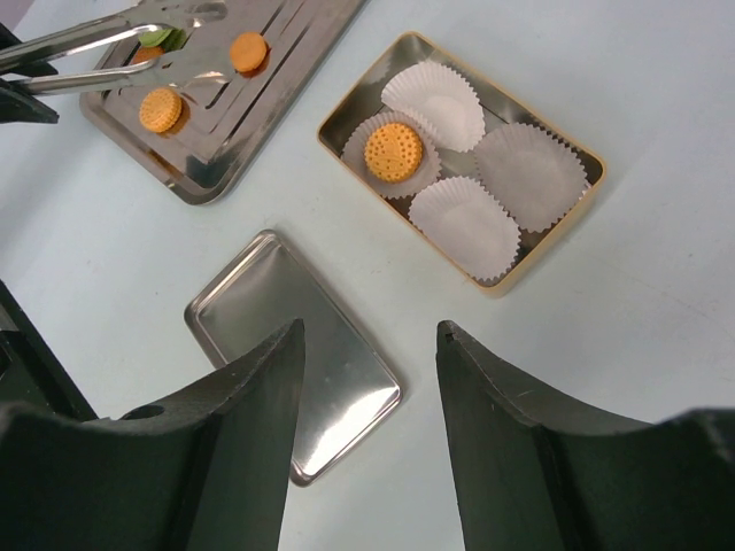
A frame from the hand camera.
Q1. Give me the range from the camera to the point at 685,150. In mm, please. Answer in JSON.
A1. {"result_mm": 315}

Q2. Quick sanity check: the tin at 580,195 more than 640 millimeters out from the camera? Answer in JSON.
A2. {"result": false}

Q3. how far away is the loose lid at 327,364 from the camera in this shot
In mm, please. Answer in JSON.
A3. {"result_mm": 371}

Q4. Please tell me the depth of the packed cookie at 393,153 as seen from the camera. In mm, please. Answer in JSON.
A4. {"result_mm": 363}

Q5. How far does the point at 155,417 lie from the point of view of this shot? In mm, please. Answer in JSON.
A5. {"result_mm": 71}

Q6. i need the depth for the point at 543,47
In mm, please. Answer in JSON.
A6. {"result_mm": 360}

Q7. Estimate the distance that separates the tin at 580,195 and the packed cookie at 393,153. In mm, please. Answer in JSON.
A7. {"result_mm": 145}

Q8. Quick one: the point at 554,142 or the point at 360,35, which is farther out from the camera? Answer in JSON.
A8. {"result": "point at 360,35"}

